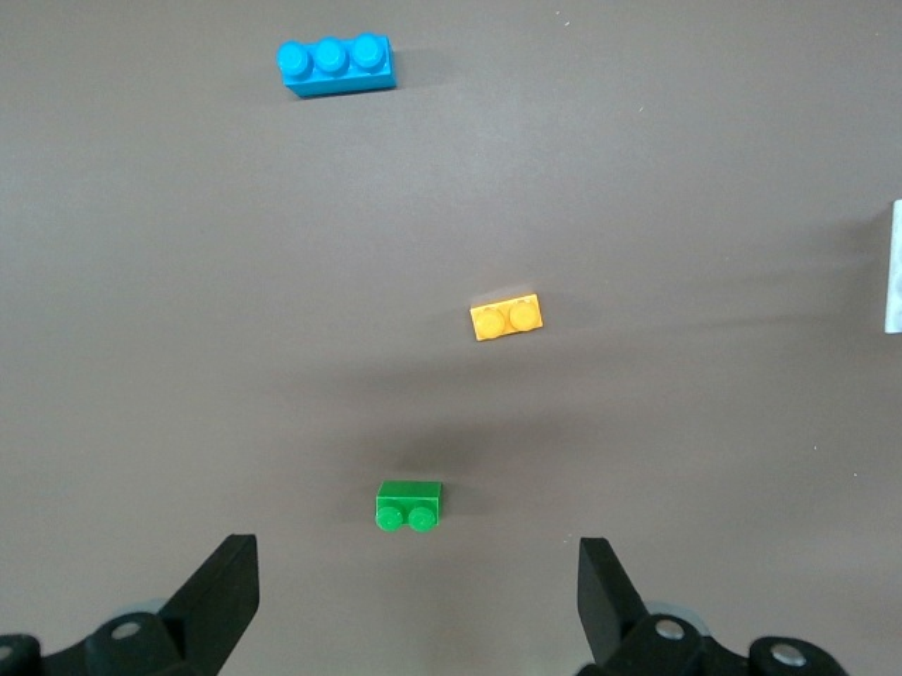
The width across the blue three-stud brick at pixel (330, 66) works out to 51 mm.
Tip to tip, the green two-stud brick at pixel (412, 503) measures about 62 mm.
Of the two objects, the yellow block and the blue three-stud brick at pixel (330, 66), the larger is the blue three-stud brick.
The green two-stud brick at pixel (412, 503) appears at a camera distance of 537 mm.
The green two-stud brick at pixel (412, 503) is roughly 44 mm across.
From the image, the width of the yellow block is estimated at 31 mm.
The blue three-stud brick at pixel (330, 66) lies at a distance from the green two-stud brick at pixel (412, 503) of about 402 mm.
